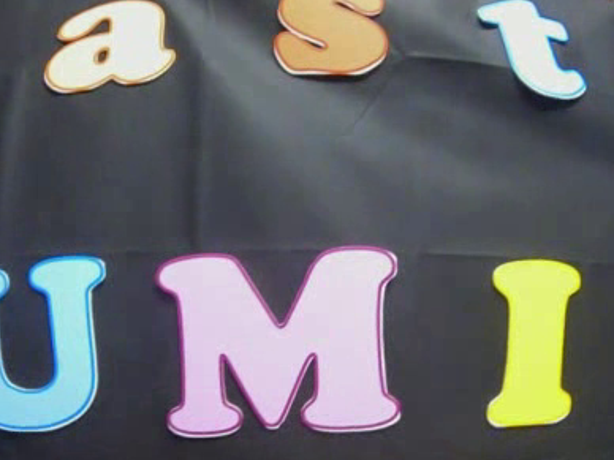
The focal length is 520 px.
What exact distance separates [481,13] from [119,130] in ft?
2.321

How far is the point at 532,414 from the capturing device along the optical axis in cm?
75.3

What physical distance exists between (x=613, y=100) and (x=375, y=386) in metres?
0.790

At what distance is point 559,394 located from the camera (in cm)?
76.2

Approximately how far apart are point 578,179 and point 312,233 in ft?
1.615

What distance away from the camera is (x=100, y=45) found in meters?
0.835

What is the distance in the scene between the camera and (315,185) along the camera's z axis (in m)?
0.801

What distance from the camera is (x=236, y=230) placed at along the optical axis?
78.6 cm

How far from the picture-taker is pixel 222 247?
2.561 ft

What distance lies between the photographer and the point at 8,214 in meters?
0.773

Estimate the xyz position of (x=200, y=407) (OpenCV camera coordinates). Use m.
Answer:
(-0.164, 0.303, 0.729)

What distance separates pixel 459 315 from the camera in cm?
77.9

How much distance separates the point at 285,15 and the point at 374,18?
155 millimetres

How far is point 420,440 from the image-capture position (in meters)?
0.737

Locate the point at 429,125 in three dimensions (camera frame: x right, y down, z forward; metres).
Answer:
(0.200, -0.206, 0.837)

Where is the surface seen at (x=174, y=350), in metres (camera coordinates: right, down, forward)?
(-0.201, 0.204, 0.747)

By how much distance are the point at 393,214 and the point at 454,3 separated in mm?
518

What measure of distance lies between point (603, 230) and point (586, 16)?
1.836 ft
